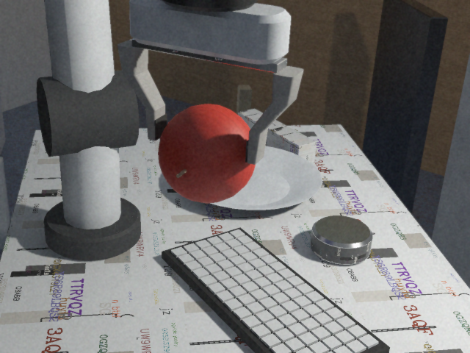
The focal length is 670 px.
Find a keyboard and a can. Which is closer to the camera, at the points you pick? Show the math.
Keyboard: pixel (266, 298), depth ≈ 82.0 cm
Can: pixel (341, 240), depth ≈ 91.5 cm
Depths: 82.0 < 91.5
Answer: keyboard
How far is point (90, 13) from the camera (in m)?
0.810
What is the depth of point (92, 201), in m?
0.893
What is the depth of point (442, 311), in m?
0.840
